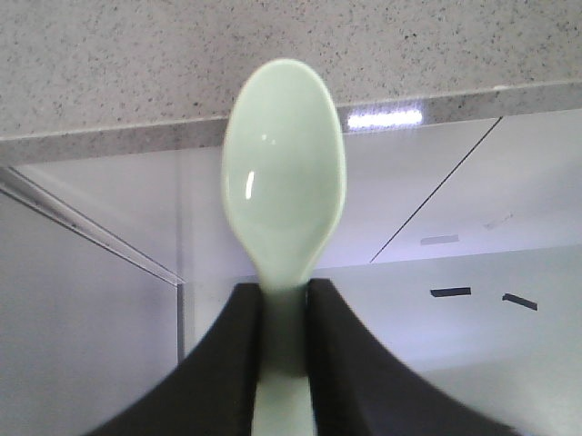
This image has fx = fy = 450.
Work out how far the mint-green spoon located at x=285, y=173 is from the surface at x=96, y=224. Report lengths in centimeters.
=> They're about 44.7 centimetres apart.
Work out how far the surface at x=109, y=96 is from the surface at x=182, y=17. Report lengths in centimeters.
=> They're about 7.7 centimetres apart.
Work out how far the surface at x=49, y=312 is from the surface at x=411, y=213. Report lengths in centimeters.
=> They're about 48.9 centimetres apart.
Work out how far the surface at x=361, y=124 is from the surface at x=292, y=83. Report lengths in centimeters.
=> They're about 21.4 centimetres apart.
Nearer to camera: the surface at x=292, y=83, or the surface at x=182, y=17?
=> The surface at x=292, y=83 is in front.
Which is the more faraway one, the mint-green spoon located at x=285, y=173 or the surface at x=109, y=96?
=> The surface at x=109, y=96, by depth.
